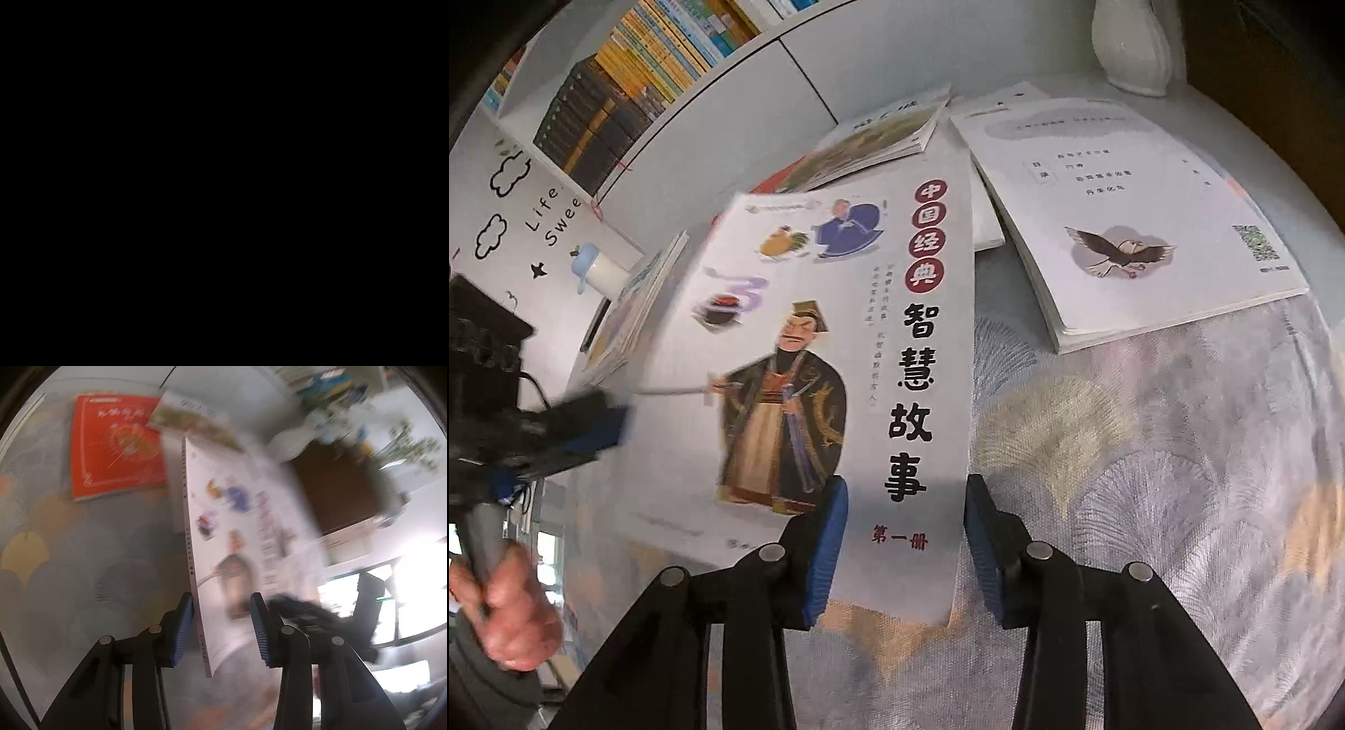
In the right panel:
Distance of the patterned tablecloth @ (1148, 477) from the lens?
Approx. 9.4 centimeters.
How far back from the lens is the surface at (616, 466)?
Approx. 23.0 centimeters.
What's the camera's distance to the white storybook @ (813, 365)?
Approx. 14.8 centimeters.
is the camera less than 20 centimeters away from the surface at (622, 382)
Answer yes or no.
No.
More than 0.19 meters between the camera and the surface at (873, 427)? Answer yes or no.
No.
